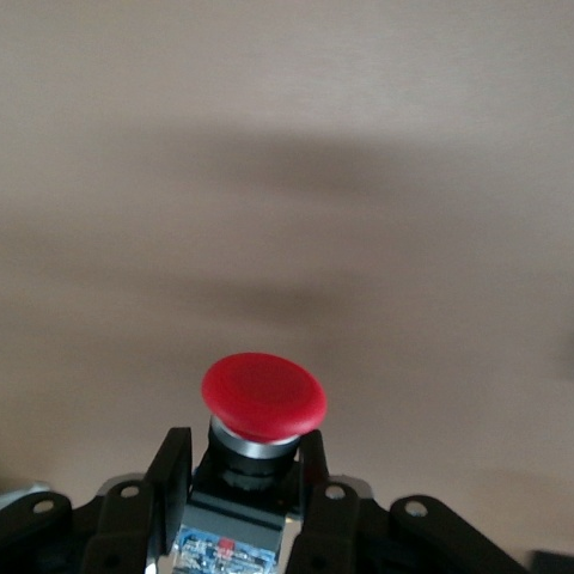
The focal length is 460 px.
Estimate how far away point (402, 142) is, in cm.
29.5
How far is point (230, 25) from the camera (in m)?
0.28
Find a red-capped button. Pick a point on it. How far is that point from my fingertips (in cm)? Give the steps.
Where the fingertips would meet: at (247, 457), depth ≈ 16.4 cm
Red-capped button: at (263, 395), depth ≈ 13.5 cm
Forward = object depth - fingertip depth = 13.5 - 16.4 = -2.9 cm
Right of the fingertips ≈ 0.7 cm
Down from the fingertips ≈ -2.9 cm
Distance = √(forward² + right² + down²) = √((-2.9)² + 0.7² + (-2.9)²) = 4.2 cm
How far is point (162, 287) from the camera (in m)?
0.35
